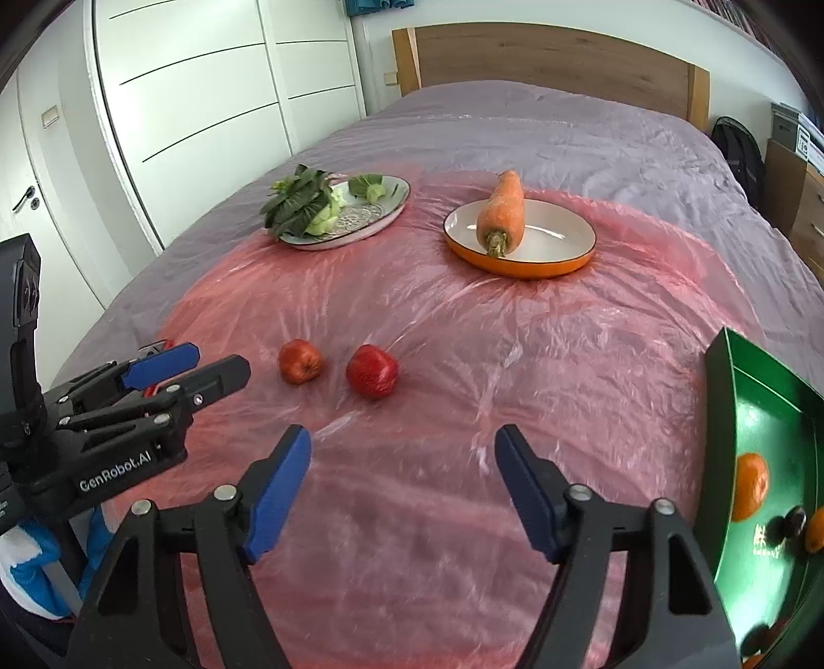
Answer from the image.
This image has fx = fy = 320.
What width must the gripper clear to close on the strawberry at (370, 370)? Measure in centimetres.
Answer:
roughly 3 cm
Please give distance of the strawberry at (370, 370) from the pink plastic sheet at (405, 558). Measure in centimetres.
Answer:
roughly 12 cm
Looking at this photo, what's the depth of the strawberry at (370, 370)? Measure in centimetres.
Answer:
roughly 20 cm
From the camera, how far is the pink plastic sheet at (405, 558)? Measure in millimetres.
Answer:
roughly 134 mm
